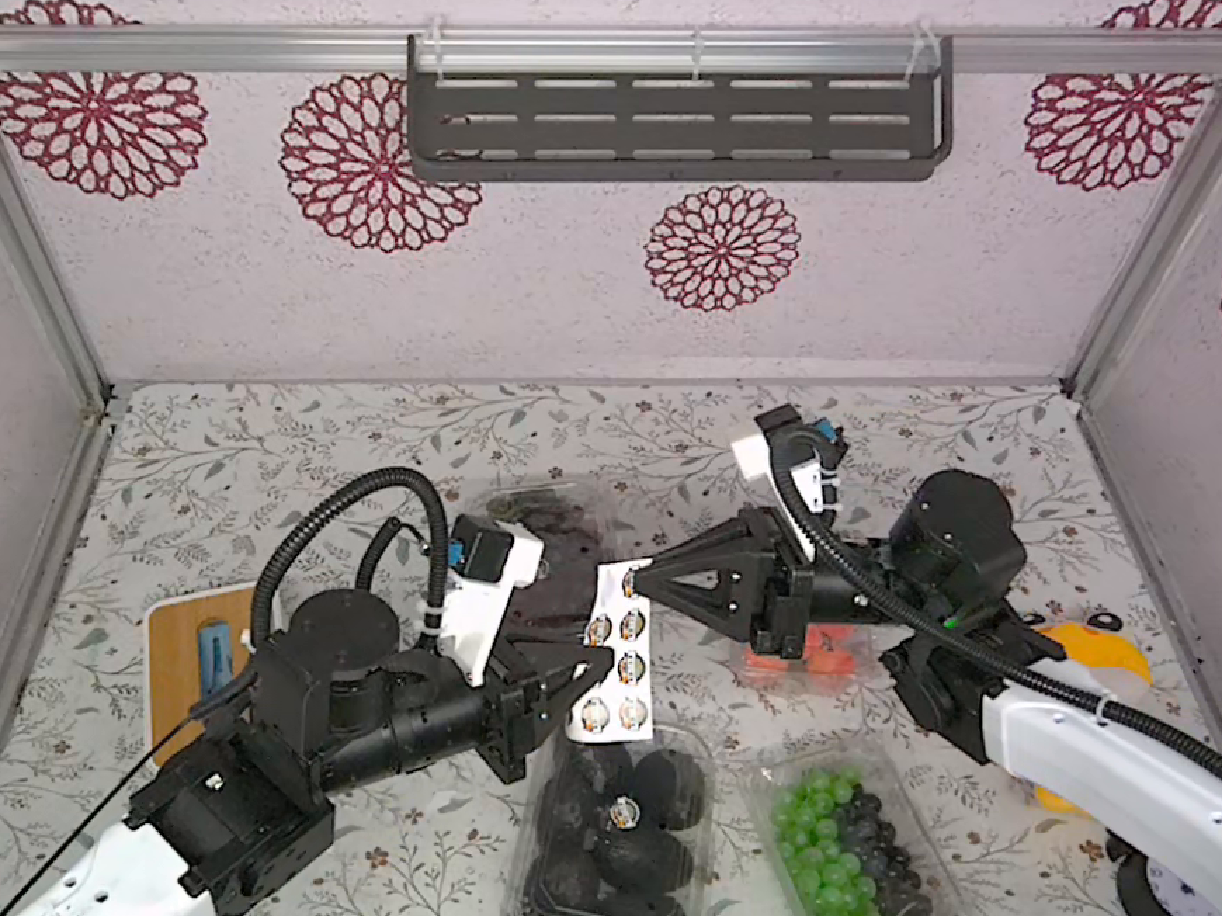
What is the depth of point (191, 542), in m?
1.097
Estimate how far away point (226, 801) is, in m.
0.529
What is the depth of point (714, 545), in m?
0.674
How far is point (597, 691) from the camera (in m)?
0.674
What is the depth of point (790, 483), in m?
0.541
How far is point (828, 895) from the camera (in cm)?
81.0
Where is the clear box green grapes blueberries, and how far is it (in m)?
(863, 870), 0.832 m
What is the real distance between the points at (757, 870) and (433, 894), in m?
0.271
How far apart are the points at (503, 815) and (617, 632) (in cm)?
32.0
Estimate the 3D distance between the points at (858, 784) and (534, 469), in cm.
46.9
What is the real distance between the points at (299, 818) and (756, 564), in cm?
30.3
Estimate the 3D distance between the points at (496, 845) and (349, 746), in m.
0.367
